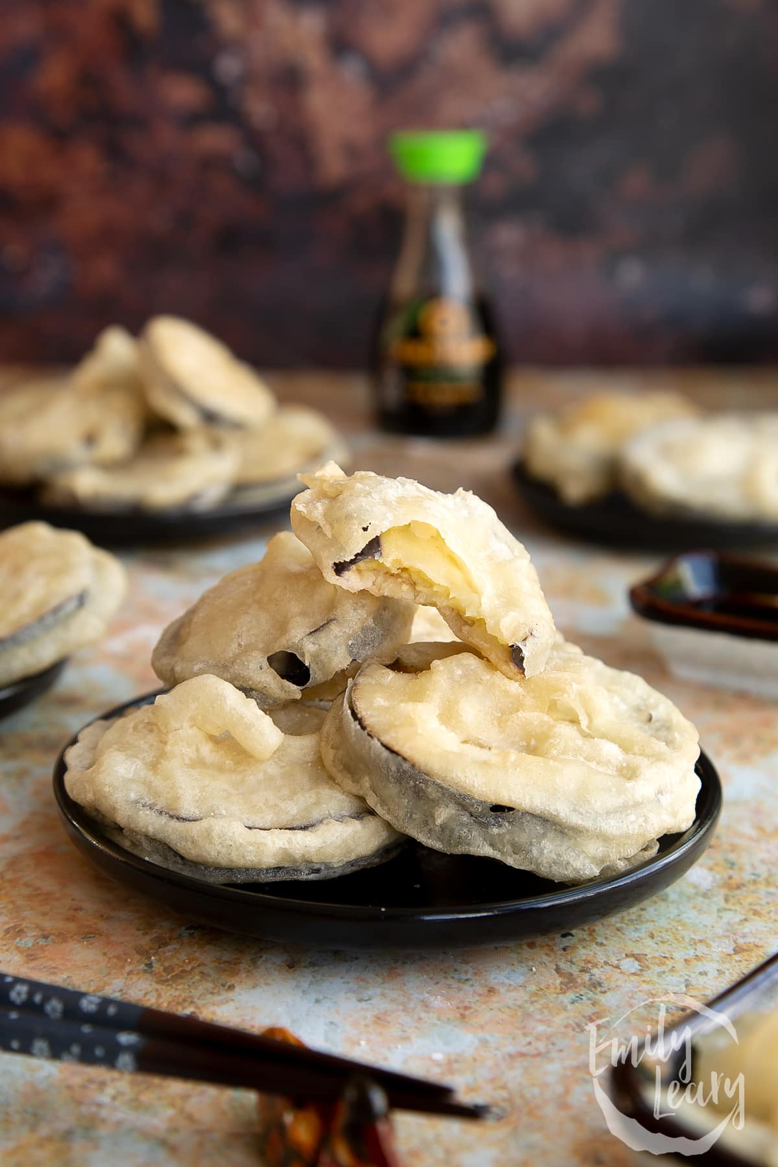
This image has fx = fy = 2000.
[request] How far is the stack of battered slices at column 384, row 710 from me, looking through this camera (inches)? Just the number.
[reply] 17.5
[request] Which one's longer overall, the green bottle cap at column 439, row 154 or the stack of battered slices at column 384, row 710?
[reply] stack of battered slices
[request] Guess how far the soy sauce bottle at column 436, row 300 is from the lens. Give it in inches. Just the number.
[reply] 35.7
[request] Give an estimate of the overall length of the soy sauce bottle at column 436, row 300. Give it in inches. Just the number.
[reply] 5.5
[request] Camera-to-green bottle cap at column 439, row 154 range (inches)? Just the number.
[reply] 34.9
